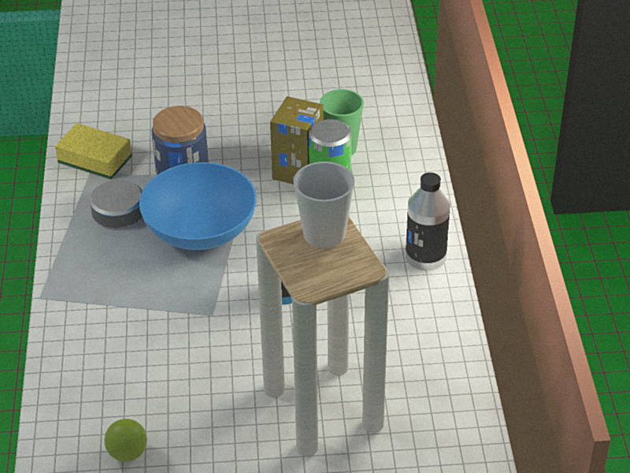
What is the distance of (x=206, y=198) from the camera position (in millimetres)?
2258

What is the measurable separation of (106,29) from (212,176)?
52.2 centimetres

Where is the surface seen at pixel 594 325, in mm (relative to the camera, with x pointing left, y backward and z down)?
(-597, -3031, 191)

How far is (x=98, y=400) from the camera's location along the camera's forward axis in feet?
6.449

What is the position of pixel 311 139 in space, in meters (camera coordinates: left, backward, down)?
(0.005, -2.197, -0.151)

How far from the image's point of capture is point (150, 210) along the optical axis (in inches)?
86.92

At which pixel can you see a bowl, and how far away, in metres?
[198,205], 2.254 metres

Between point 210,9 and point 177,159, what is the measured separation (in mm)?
519

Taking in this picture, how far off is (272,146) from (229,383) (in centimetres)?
44.7

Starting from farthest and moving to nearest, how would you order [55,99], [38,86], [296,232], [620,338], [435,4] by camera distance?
[435,4] → [38,86] → [620,338] → [55,99] → [296,232]

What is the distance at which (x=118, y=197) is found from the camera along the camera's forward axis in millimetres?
2226

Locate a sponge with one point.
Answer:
[94, 150]

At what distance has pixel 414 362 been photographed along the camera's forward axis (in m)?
2.013

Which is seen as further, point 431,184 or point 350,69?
point 350,69

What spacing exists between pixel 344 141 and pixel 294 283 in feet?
1.693

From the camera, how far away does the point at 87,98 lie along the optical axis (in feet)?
8.117

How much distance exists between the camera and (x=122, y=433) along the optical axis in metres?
1.852

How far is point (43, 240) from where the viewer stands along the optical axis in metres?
2.208

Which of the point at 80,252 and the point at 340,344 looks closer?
the point at 340,344
